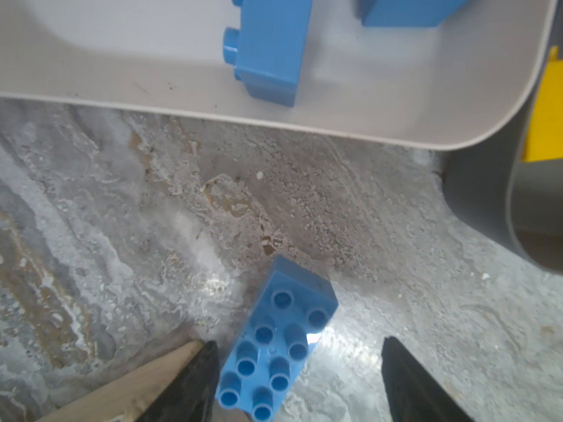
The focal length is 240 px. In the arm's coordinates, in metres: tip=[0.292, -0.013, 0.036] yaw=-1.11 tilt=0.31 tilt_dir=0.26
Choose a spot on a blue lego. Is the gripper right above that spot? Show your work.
Blue lego: at (297, 304)
Where the gripper would land: (298, 348)
Error right in the picture ≈ 0.000 m
Error up in the picture ≈ 0.016 m
Picture right, in the arm's axes = (cos(yaw), sin(yaw)) = (cos(-1.11), sin(-1.11)) = (0.445, -0.896)
Picture up, in the arm's axes = (-sin(yaw), cos(yaw)) = (0.896, 0.445)
Move = error right * picture right + error up * picture up = 0.000 * (0.445, -0.896) + 0.016 * (0.896, 0.445) = (0.014, 0.007) m
Target = tip + move = (0.292, -0.013) + (0.014, 0.007) = (0.306, -0.006) m
Distance to move = sqrt(0.014^2 + 0.007^2) = 0.016 m
Lined up (within 0.02 m)? 0.016 < 0.02, so yes
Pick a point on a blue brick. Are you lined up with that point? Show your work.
Blue brick: at (425, 13)
Where the gripper would land: (298, 348)
Error right in the picture ≈ 0.048 m
Error up in the picture ≈ 0.119 m
Picture right, in the arm's axes = (cos(yaw), sin(yaw)) = (cos(-1.11), sin(-1.11)) = (0.445, -0.896)
Picture up, in the arm's axes = (-sin(yaw), cos(yaw)) = (0.896, 0.445)
Move = error right * picture right + error up * picture up = 0.048 * (0.445, -0.896) + 0.119 * (0.896, 0.445) = (0.128, 0.010) m
Target = tip + move = (0.292, -0.013) + (0.128, 0.010) = (0.420, -0.003) m
Distance to move = sqrt(0.128^2 + 0.010^2) = 0.128 m
Lined up (within 0.02 m)? 0.128 >= 0.02, so no
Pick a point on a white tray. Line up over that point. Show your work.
White tray: at (430, 88)
Where the gripper would land: (298, 348)
Error right in the picture ≈ 0.058 m
Error up in the picture ≈ 0.099 m
Picture right, in the arm's axes = (cos(yaw), sin(yaw)) = (cos(-1.11), sin(-1.11)) = (0.445, -0.896)
Picture up, in the arm's axes = (-sin(yaw), cos(yaw)) = (0.896, 0.445)
Move = error right * picture right + error up * picture up = 0.058 * (0.445, -0.896) + 0.099 * (0.896, 0.445) = (0.115, -0.008) m
Target = tip + move = (0.292, -0.013) + (0.115, -0.008) = (0.407, -0.021) m
Distance to move = sqrt(0.115^2 + (-0.008)^2) = 0.115 m
Lined up before the move (within 0.02 m)? 0.115 >= 0.02, so no
